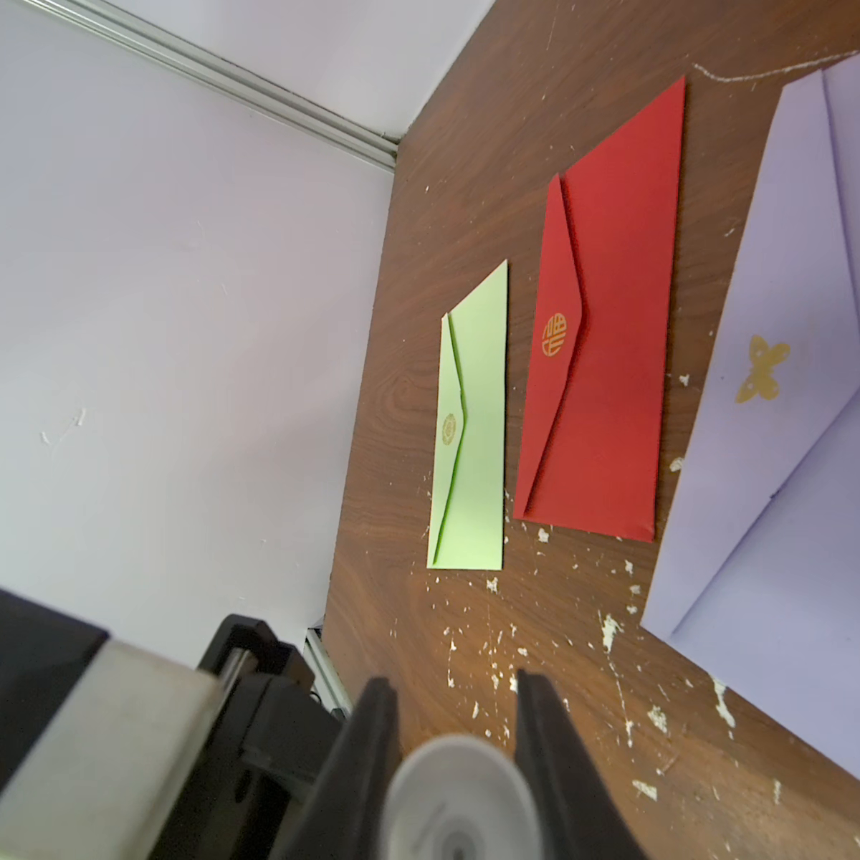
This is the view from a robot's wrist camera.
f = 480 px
Input: Guess the length of the red envelope at [598, 365]. Round it. Don't use digits.
Output: twenty-five centimetres
Input: Which one's further back, the red envelope at [598, 365] or the green envelope at [464, 521]?
Output: the green envelope
